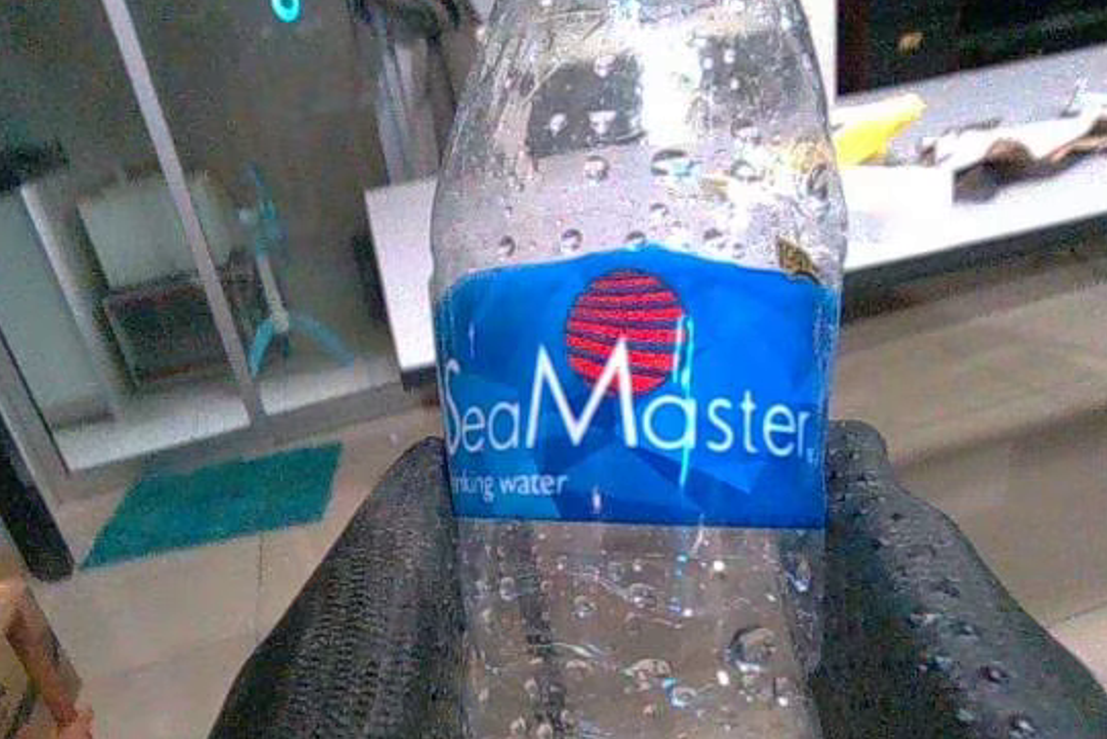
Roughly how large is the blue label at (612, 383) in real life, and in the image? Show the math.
Actual size ≈ 4.0 cm
Edges: (441, 378), (825, 390)
Size in pixels = √((825 - 441)² + (390 - 378)²) = 384 px
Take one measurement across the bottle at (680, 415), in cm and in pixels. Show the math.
Actual size ≈ 4.0 cm
Edges: (443, 415), (825, 415)
Size in pixels = 825 - 443 = 382 px
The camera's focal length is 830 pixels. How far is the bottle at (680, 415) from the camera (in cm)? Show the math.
Distance = focal length · actual size / size in pixels = 830 · 4.0 / 382 = 8.7 cm
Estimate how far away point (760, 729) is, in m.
0.08
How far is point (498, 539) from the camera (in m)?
0.08
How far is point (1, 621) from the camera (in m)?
0.84
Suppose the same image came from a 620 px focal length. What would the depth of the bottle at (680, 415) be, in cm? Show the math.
Distance = focal length · actual size / size in pixels = 620 · 4.0 / 382 = 6.5 cm
